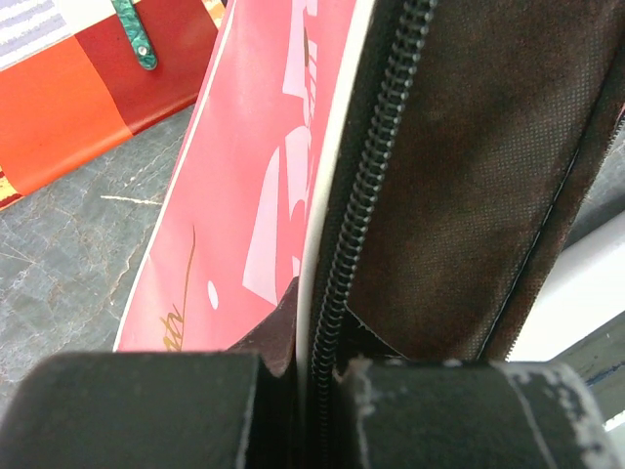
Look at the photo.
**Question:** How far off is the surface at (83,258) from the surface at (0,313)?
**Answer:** about 3.1 inches

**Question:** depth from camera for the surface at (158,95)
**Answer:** about 11.1 inches

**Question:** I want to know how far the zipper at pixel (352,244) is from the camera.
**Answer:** about 3.0 inches

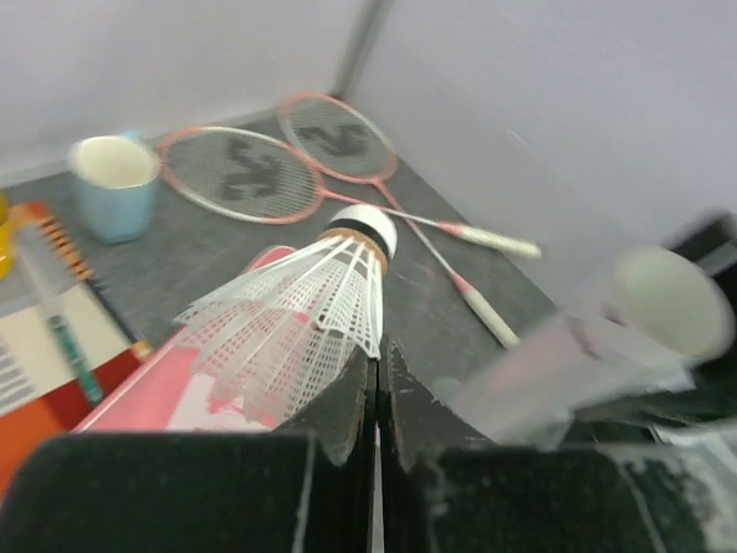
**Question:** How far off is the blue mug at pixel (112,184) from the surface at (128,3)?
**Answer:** about 8.8 inches

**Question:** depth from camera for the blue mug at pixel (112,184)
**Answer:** about 21.6 inches

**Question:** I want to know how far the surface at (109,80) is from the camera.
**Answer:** about 25.1 inches

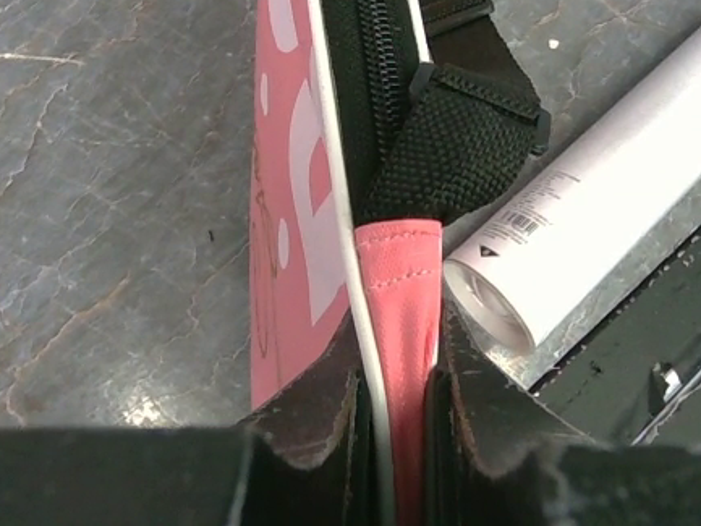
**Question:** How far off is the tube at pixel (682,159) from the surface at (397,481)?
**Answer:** about 11.9 inches

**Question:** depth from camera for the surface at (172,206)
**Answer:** about 13.5 inches

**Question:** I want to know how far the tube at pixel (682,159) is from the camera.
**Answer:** about 12.9 inches

